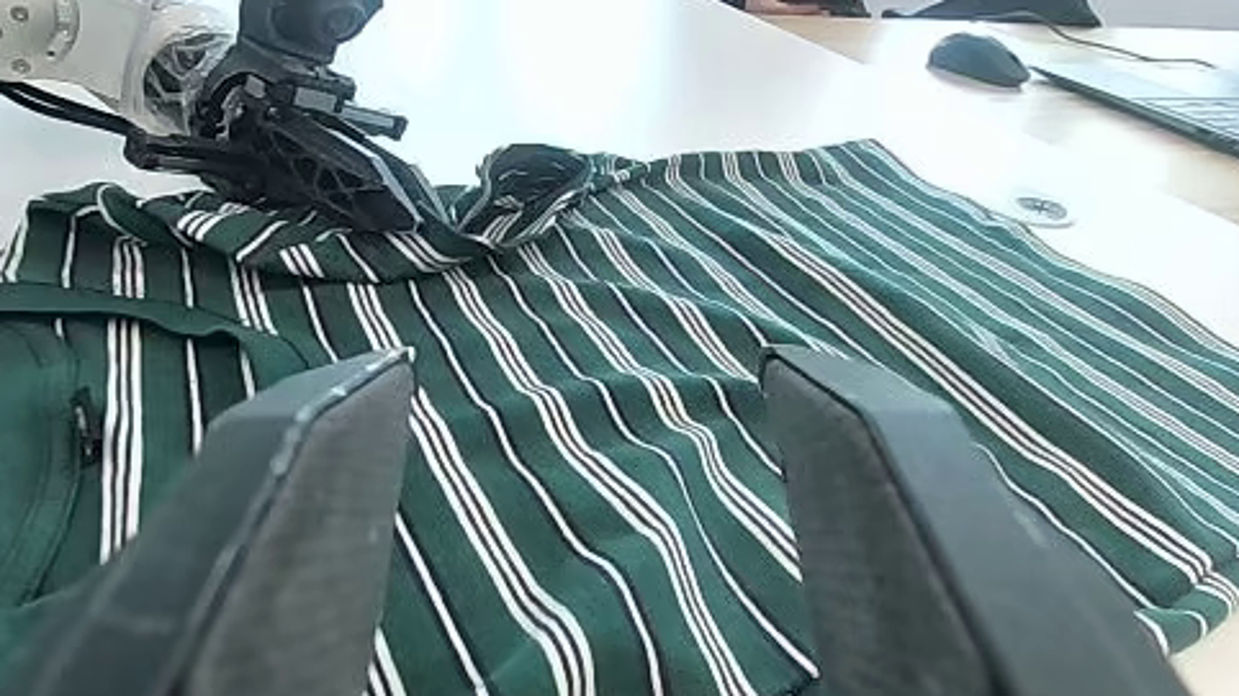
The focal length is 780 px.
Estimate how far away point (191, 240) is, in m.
0.309
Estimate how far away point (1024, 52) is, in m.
0.861
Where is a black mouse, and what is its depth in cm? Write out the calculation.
Pixel: (965, 55)
Edges: (939, 45), (1030, 72)
Apparent size = √((1030 - 939)² + (72 - 45)²) = 95 px
Real size ≈ 9.0 cm
Distance from the camera = focal length · real size / apparent size = 780 · 9.0 / 95 = 73.9 cm
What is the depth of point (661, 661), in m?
0.168
